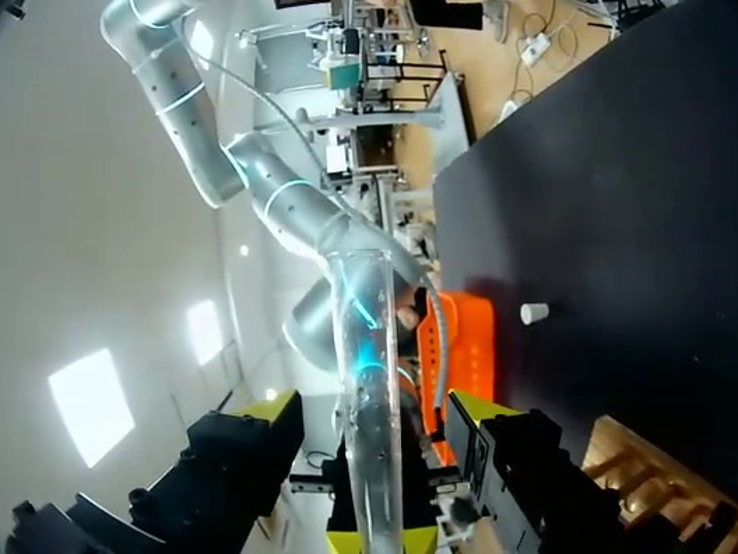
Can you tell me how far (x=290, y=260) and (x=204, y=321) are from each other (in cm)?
253.4

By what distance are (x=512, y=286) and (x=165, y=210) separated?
2943 mm

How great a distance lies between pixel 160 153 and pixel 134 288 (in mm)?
1327

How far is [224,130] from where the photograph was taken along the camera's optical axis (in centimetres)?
348.1

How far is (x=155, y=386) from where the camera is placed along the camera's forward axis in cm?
180.7

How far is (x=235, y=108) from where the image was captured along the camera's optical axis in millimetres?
3890

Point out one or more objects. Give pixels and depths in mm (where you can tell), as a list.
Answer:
- small pale stopper [536, 312]: 276 mm
- clear test tube [365, 353]

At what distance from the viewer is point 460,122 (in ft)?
5.98

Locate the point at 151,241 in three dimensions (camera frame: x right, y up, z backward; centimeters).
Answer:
(-187.6, 31.8, -205.2)

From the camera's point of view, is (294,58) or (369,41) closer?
(369,41)

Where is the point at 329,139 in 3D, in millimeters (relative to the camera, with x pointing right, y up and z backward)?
(-749, 2591, -5130)

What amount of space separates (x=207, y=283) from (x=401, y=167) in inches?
128.35

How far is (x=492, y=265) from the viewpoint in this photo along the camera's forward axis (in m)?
0.41

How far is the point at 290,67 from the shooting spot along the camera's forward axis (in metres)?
4.72

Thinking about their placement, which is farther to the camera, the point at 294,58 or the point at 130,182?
the point at 294,58

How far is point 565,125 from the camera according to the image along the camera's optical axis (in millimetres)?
202

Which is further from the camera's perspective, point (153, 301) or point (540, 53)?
point (153, 301)

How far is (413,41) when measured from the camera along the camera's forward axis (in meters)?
2.48
